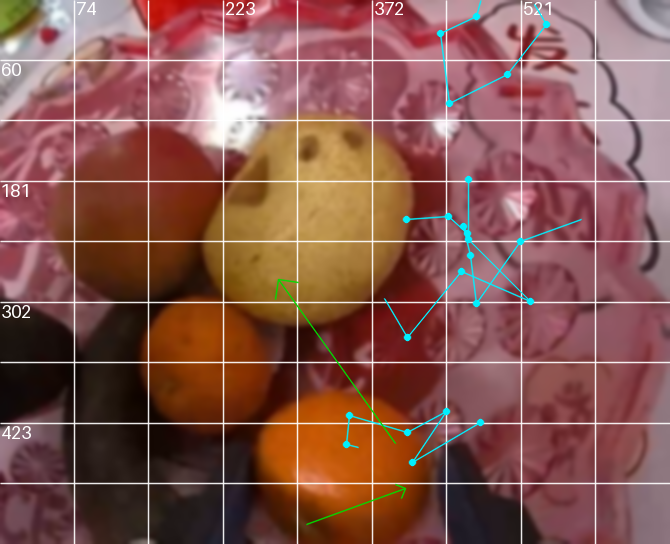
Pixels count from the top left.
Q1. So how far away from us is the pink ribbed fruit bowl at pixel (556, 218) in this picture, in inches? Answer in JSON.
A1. {"estimate_in": 5.4}

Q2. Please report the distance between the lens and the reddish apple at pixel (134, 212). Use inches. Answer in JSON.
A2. {"estimate_in": 6.2}

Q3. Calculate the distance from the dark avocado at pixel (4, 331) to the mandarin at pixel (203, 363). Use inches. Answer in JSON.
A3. {"estimate_in": 2.7}

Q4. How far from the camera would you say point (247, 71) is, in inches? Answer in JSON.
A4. {"estimate_in": 8.1}

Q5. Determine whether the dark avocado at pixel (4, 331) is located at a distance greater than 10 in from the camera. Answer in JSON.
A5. {"estimate": false}

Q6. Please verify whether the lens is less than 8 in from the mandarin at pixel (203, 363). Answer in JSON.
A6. {"estimate": true}

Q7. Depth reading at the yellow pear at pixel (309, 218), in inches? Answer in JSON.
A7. {"estimate_in": 5.5}

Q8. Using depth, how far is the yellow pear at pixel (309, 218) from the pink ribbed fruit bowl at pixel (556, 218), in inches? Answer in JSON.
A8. {"estimate_in": 2.8}

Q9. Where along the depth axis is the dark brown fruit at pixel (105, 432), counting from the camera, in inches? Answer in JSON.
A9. {"estimate_in": 5.6}

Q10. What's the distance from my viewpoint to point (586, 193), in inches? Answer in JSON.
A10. {"estimate_in": 5.1}

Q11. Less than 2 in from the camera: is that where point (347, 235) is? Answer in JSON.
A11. {"estimate": false}

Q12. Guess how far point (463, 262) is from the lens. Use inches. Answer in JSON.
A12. {"estimate_in": 6.5}

